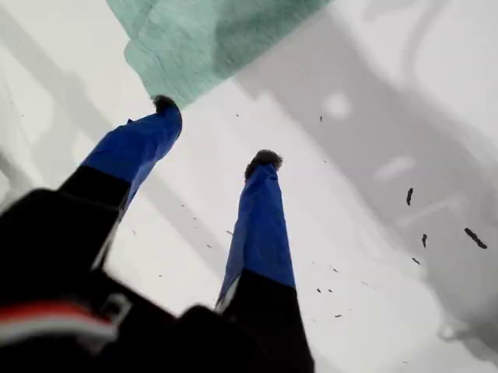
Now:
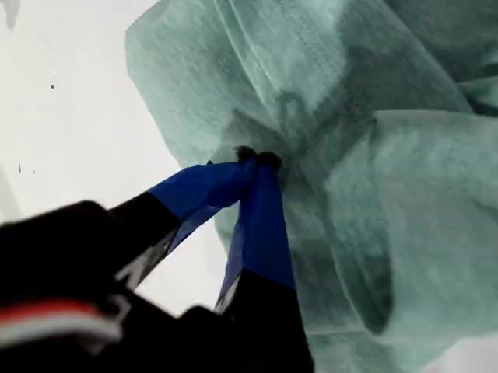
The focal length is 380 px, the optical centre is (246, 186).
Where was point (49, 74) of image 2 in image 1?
out of view
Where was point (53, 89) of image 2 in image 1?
out of view
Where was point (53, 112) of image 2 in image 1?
out of view
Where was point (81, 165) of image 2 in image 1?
out of view
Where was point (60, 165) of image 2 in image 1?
out of view
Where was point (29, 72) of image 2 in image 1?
out of view
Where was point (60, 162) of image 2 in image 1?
out of view
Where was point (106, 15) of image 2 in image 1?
out of view
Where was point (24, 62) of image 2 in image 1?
out of view
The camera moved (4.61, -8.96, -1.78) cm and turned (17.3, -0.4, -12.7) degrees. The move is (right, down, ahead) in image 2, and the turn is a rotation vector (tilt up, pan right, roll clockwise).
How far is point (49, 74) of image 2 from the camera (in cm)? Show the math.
Match in image 1: out of view, so can't triangulate
Depth by eye ≈ 26.2 cm
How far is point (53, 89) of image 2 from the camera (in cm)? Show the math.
Match in image 1: out of view, so can't triangulate
Depth by eye ≈ 26.3 cm
